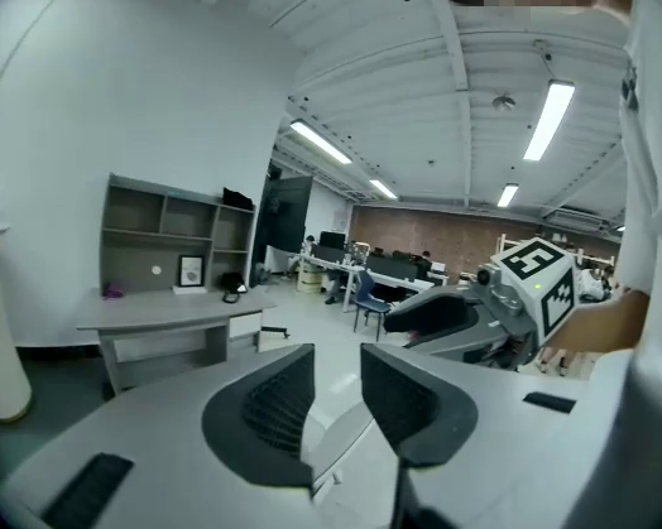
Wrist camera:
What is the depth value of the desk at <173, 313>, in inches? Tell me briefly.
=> From the viewpoint of this photo, the desk at <173, 313> is 30.6 in away.
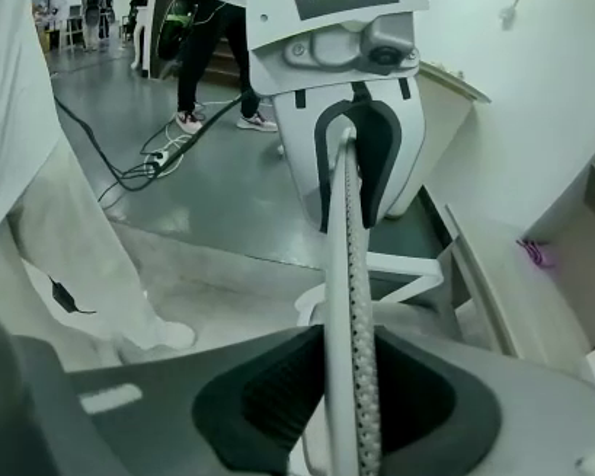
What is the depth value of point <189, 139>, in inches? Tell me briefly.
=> From the viewpoint of this photo, point <189, 139> is 48.9 in away.
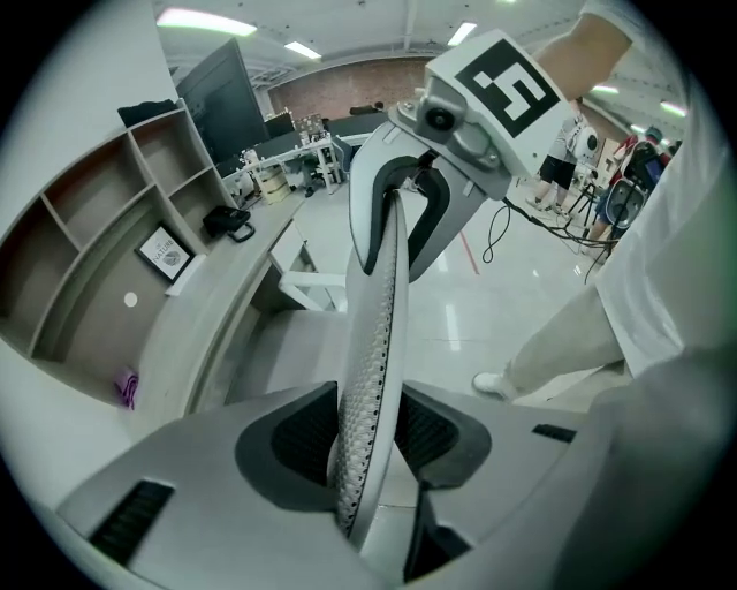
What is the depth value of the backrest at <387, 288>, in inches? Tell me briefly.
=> From the viewpoint of this photo, the backrest at <387, 288> is 3.9 in away.
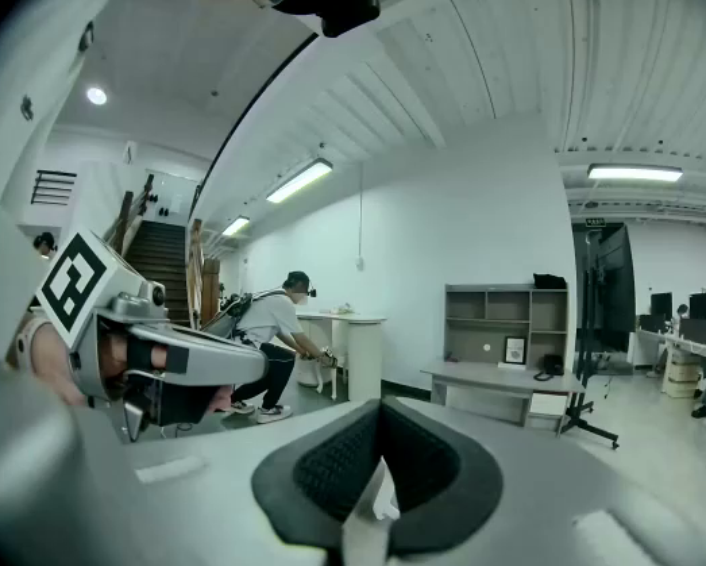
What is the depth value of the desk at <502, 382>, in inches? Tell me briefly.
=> From the viewpoint of this photo, the desk at <502, 382> is 35.6 in away.
